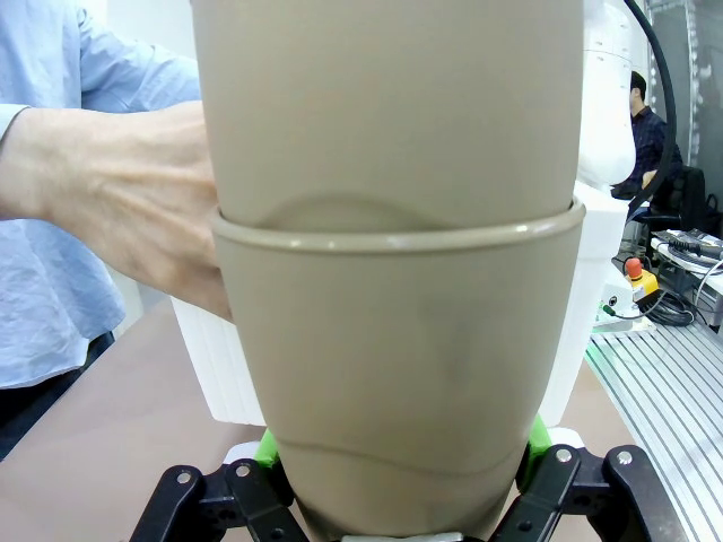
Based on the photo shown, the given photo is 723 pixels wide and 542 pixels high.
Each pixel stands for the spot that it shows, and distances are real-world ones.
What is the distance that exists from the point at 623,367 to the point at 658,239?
25.41 inches

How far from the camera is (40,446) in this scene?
297 mm

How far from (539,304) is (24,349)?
0.471 meters

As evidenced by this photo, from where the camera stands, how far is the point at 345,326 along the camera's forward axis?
0.065 metres

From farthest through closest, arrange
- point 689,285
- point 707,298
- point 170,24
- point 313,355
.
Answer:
point 170,24 → point 689,285 → point 707,298 → point 313,355

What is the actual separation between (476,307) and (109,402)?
451mm

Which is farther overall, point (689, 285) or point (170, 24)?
point (170, 24)

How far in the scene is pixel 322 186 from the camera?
58mm

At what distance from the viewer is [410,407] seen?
71 millimetres

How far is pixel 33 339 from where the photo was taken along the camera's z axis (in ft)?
1.098

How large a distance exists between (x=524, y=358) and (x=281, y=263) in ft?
0.156

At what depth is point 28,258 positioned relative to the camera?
12.90 inches

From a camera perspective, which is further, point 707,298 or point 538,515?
point 707,298

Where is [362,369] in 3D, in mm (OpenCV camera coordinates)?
(0, 16, 68)

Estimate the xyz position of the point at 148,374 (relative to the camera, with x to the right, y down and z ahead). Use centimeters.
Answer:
(-25.1, 11.4, 42.9)

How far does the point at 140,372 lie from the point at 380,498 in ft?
1.464

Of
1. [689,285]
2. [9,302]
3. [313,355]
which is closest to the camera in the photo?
[313,355]

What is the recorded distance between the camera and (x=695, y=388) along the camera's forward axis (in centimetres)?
52.0

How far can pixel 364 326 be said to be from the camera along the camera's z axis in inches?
2.53

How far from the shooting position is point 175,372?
435mm

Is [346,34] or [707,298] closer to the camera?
[346,34]

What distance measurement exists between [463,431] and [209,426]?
0.341 m

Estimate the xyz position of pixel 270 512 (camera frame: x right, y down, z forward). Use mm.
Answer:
(-21, 53, 81)
